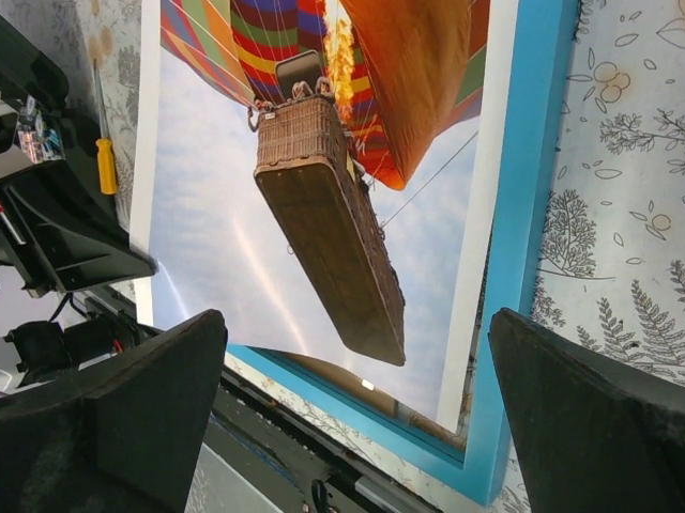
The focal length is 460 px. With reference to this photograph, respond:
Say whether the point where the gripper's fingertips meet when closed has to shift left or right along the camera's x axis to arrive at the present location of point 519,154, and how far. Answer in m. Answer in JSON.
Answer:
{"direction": "right", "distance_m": 0.081}

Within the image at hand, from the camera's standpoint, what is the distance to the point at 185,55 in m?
0.414

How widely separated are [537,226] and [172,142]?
0.370m

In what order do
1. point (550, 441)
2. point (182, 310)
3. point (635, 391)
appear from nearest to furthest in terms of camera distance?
point (635, 391)
point (550, 441)
point (182, 310)

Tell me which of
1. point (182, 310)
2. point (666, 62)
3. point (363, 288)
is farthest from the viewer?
point (182, 310)

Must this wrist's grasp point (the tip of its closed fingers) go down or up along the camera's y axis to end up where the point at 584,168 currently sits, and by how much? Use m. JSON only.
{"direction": "up", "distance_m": 0.063}

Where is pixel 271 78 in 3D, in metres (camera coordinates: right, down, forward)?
(-0.052, -0.132, 0.345)

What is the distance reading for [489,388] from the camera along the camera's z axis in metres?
0.272

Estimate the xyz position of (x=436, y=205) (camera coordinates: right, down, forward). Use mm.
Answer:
(57, -31, 277)

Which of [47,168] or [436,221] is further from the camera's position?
[47,168]

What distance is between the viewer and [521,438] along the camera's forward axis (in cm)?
12.0

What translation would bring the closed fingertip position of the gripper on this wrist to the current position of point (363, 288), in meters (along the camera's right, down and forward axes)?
(0.011, 0.003, 0.187)

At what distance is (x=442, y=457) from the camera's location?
311 millimetres

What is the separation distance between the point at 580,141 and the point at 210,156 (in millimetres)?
319

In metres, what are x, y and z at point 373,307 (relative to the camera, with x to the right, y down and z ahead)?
(0.022, 0.037, 0.334)

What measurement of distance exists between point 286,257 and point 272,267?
24 millimetres

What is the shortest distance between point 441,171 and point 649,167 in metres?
0.106

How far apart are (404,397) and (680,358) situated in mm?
180

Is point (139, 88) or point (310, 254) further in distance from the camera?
point (139, 88)

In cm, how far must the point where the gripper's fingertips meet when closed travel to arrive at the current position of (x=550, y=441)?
6.7

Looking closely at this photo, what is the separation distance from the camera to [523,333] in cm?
11.8

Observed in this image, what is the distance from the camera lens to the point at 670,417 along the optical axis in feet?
0.203

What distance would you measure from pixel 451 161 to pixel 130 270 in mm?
272

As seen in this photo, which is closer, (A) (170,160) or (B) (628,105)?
(B) (628,105)

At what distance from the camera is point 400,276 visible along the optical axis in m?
0.309

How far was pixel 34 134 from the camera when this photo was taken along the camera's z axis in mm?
607

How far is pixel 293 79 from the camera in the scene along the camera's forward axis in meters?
0.331
